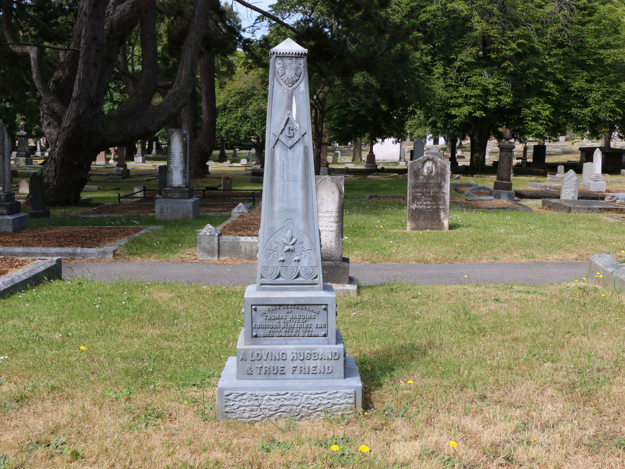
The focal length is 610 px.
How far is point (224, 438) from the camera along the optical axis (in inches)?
163

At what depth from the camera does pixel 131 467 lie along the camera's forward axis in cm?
376

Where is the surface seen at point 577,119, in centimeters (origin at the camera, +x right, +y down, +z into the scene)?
(1521, -662, 3478)

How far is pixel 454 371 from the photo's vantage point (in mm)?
5175

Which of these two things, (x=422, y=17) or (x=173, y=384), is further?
(x=422, y=17)

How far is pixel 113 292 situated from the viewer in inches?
320

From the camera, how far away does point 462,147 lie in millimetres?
69343

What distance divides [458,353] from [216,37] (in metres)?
20.7

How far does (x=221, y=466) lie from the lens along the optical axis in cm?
378

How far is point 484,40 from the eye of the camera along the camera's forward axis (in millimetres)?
34526

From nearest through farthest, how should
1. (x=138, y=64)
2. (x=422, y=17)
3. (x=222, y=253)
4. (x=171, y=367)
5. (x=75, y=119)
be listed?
(x=171, y=367) < (x=222, y=253) < (x=75, y=119) < (x=422, y=17) < (x=138, y=64)

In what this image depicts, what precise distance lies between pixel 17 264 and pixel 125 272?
5.17 feet

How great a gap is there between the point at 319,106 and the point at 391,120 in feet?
15.8

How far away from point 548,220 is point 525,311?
9.22 metres

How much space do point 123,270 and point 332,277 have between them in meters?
3.63

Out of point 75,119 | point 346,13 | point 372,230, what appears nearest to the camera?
point 372,230

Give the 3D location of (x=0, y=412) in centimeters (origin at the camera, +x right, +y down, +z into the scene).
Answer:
(-226, 129, 446)

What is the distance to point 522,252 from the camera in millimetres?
11380

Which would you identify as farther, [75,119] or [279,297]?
[75,119]

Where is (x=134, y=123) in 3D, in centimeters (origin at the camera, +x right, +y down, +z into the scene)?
(-522, -327, 1803)

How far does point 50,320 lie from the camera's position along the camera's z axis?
22.0 feet

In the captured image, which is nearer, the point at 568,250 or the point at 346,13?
the point at 568,250

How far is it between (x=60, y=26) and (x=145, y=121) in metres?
6.23
